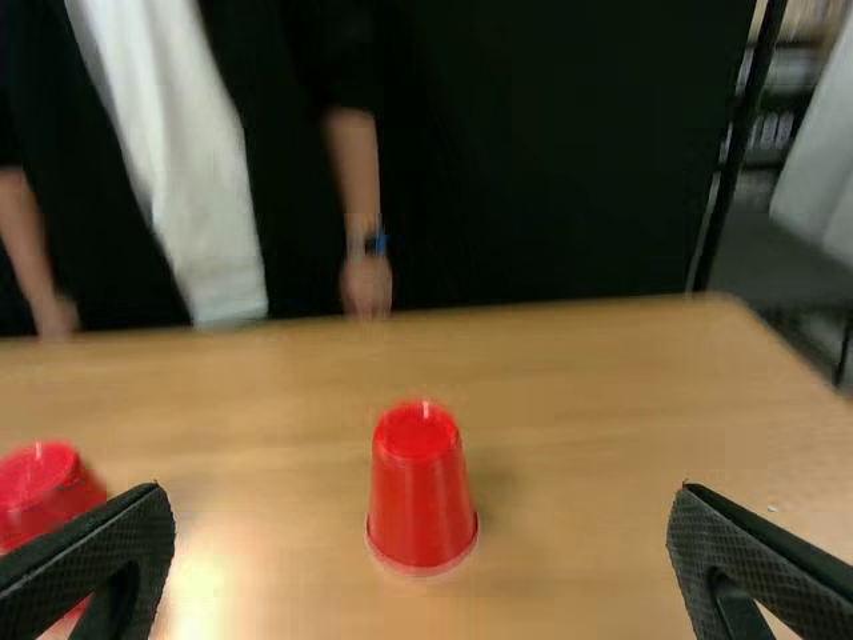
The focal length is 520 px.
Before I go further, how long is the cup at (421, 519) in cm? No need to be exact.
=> Physically, the cup at (421, 519) is about 14 cm in length.
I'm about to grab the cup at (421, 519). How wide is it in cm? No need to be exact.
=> The real width of the cup at (421, 519) is roughly 7 cm.
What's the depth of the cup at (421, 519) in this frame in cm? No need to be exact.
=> Relative to the camera, the cup at (421, 519) sits at a depth of 38 cm.
